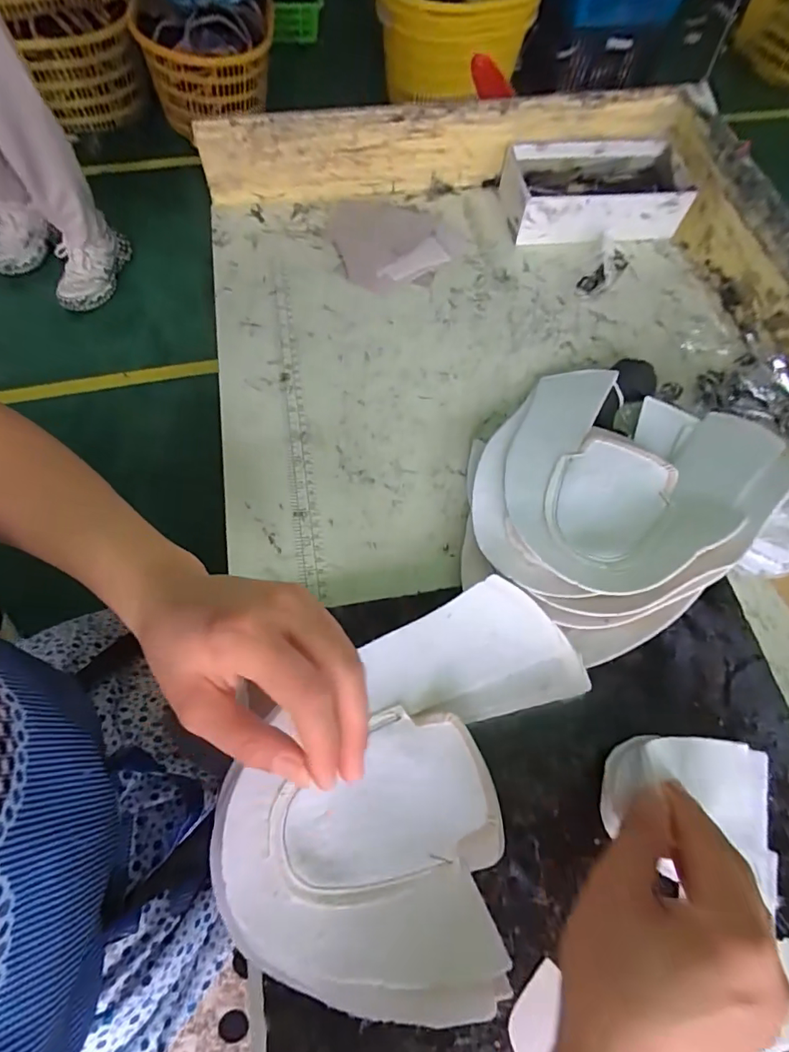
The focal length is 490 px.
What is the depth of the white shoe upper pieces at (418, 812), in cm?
28.4
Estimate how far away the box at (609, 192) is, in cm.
55.5
